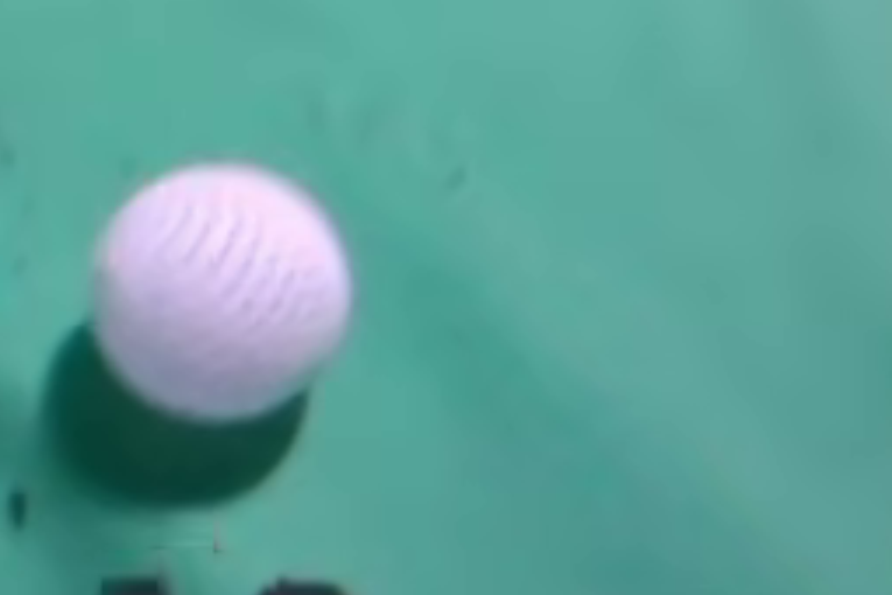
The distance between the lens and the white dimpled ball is 24.5 cm.
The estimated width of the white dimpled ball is 3.8 cm.
